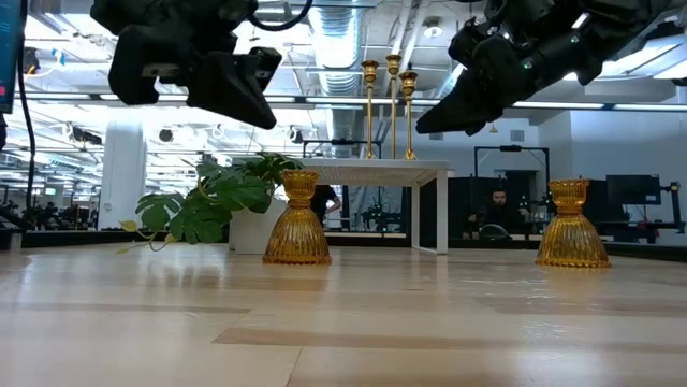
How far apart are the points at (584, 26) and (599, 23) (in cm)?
2.6
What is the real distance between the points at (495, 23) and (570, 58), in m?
0.096
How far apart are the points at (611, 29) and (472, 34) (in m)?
0.150
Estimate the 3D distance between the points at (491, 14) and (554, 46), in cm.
8.1
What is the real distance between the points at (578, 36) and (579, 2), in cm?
3.5
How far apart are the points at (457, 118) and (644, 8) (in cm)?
22.3
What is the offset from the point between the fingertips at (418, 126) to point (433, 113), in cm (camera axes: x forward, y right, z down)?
-2.0, 1.4, -1.1
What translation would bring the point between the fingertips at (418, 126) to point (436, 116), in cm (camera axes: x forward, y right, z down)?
-2.2, 1.7, -0.7
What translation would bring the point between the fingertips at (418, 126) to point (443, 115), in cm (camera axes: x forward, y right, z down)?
-2.5, 2.5, -0.8
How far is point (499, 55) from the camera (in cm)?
34.0
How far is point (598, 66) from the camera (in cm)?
39.8
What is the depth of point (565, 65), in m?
0.400
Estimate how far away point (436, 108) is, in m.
0.416
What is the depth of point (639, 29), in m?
0.380
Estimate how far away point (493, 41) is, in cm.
34.2
